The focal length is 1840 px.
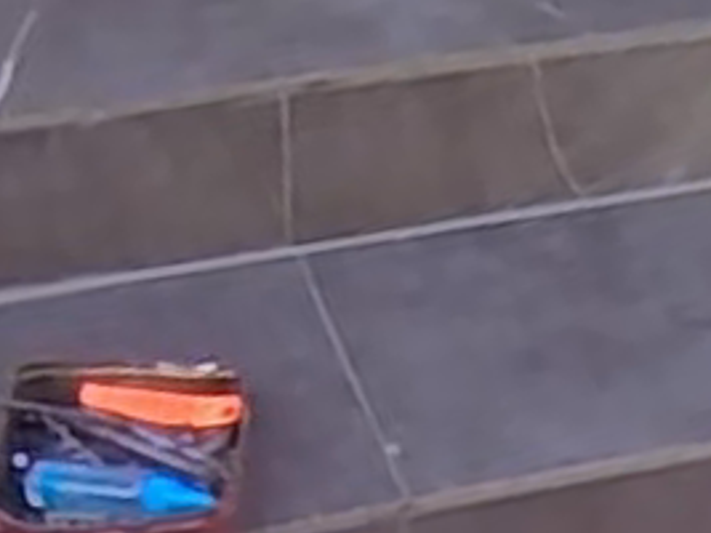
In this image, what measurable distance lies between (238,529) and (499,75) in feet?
1.40

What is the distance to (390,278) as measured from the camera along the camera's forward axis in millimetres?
1384

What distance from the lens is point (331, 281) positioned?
1.38m

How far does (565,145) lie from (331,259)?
0.20 m

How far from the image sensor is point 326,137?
140.0 centimetres

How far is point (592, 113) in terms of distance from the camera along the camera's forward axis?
1427 millimetres

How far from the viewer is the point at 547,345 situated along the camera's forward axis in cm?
134.5

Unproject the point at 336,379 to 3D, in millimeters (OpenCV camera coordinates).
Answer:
(-13, 79, 1287)

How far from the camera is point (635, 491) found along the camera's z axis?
122.3cm

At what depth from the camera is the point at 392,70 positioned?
1.36 metres

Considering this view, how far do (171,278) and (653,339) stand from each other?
358mm

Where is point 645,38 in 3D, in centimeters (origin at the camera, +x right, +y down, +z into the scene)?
(22.1, -17.4, 140.3)

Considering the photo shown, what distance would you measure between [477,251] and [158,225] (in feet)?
0.81

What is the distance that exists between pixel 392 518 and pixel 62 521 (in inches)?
8.38

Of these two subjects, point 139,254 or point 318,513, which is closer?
point 318,513

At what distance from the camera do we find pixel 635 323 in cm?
136.4

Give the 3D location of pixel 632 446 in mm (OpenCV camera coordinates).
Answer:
(183, 119, 1226)

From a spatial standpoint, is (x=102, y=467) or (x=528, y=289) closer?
(x=102, y=467)

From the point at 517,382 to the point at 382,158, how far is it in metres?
0.22

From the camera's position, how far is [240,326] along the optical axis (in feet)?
4.35
